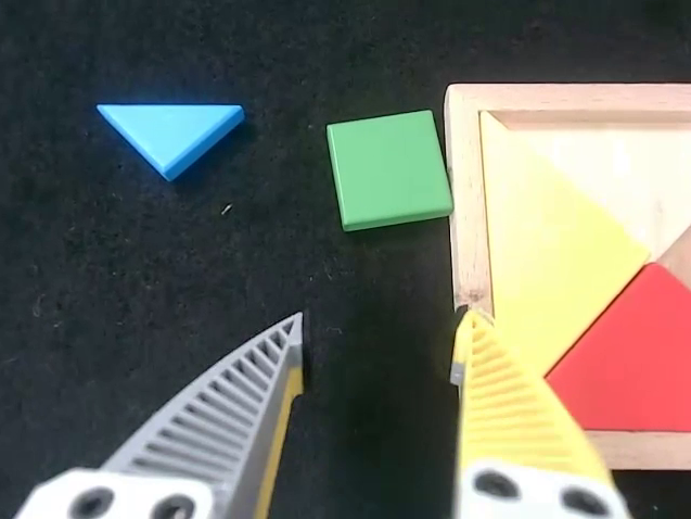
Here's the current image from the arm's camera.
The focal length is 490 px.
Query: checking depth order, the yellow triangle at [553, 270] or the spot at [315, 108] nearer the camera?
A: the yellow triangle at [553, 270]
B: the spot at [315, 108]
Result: A
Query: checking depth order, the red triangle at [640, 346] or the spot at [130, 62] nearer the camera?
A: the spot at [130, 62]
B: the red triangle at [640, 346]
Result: B
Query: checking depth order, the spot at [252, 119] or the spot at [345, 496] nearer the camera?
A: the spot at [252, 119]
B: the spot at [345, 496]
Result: B
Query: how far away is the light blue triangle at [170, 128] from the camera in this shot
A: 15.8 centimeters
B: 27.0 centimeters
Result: A
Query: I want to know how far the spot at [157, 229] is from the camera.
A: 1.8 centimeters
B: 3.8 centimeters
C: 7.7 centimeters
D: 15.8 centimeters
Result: D
